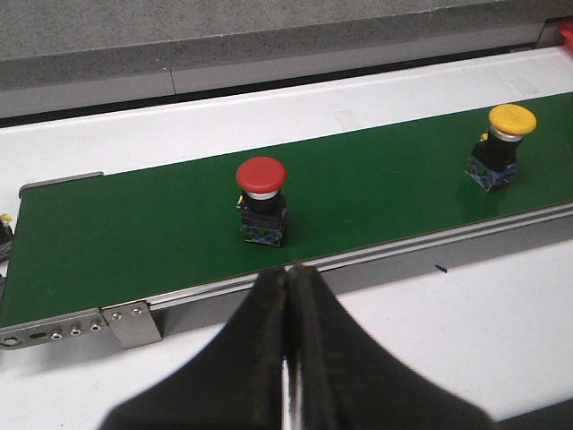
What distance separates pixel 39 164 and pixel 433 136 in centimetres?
46.5

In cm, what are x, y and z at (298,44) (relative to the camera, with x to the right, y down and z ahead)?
(1.6, -20.8, 60.7)

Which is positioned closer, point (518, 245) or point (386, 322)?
point (386, 322)

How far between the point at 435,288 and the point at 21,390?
375 millimetres

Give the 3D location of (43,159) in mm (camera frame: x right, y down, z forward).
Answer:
(-302, -44, 548)

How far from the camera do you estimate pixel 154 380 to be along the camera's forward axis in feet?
1.22

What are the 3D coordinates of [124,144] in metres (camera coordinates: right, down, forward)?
(-0.210, -0.065, 0.566)

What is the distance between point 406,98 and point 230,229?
37.0cm

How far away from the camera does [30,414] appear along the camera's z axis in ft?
1.16

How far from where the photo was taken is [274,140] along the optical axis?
57.3cm

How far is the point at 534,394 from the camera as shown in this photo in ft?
1.18

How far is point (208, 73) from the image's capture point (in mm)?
611

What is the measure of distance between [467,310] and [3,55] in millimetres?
591

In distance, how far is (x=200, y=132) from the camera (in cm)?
58.2

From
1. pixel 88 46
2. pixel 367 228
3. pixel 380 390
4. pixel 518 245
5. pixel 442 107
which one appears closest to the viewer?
pixel 380 390

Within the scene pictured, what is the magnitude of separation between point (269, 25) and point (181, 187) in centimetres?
28.2

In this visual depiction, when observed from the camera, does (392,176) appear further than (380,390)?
Yes

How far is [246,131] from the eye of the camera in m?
0.58

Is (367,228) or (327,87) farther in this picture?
(327,87)

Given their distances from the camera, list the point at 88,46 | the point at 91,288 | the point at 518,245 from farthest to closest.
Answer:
1. the point at 88,46
2. the point at 518,245
3. the point at 91,288

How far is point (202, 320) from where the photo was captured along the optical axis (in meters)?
0.41

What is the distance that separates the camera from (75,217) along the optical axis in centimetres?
40.2

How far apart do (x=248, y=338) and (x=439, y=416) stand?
1.38 inches
